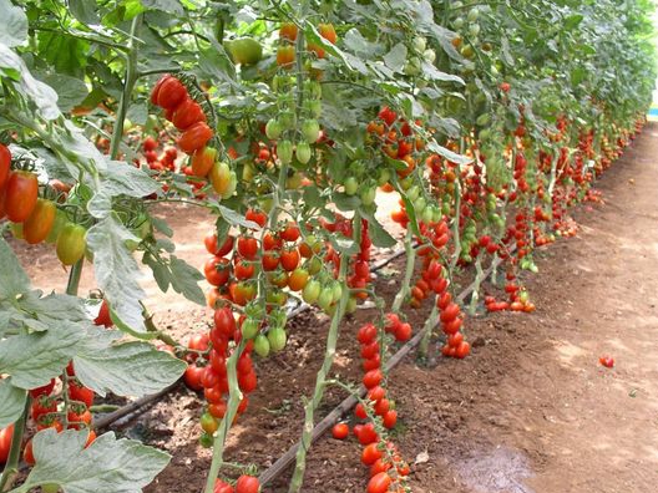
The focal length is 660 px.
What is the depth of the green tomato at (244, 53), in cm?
165.6
